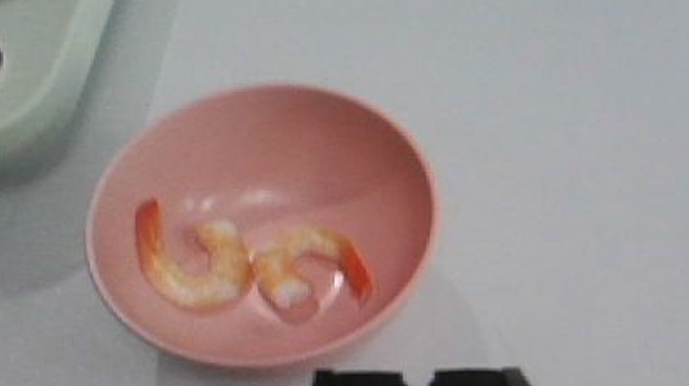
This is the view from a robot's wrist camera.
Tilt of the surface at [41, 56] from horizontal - 2 deg
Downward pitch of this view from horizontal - 54 deg
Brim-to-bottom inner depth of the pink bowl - 5.0 centimetres
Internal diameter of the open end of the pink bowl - 12.6 centimetres
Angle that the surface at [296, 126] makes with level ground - 67 deg
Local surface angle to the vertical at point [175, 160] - 25 deg
